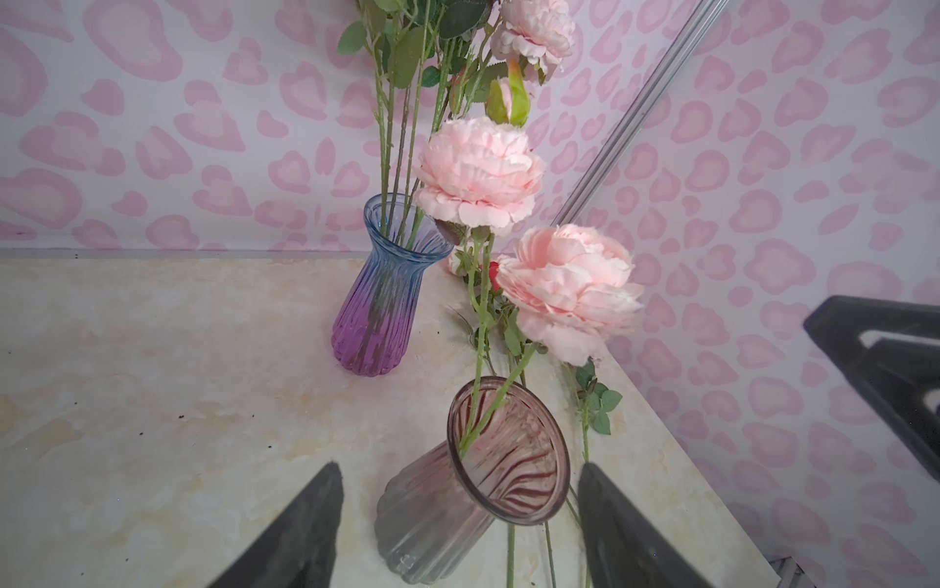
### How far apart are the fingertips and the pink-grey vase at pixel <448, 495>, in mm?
185 mm

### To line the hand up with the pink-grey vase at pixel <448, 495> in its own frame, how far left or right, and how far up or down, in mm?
5 mm left and 155 mm down

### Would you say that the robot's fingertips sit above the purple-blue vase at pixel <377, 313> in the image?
no

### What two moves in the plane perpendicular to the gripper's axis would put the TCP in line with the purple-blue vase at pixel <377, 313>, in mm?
95 mm left and 114 mm down

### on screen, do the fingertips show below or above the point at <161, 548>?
above

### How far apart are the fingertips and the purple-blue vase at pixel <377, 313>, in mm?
327 mm

